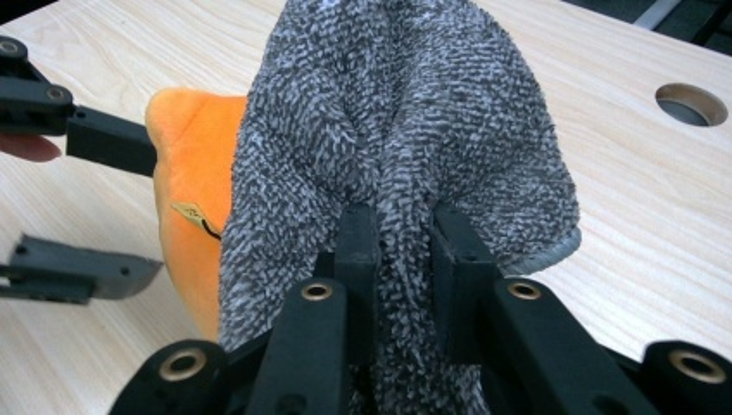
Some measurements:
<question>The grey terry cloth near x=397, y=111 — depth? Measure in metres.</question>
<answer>~0.106 m.</answer>
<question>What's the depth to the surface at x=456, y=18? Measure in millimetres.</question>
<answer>~113 mm.</answer>
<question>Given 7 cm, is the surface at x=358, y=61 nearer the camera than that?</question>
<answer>No.</answer>
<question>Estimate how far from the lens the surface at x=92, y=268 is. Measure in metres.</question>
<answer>~0.119 m.</answer>
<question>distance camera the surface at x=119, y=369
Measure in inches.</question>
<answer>~7.5 in.</answer>
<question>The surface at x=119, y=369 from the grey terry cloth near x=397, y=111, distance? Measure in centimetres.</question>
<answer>~19.3 cm.</answer>
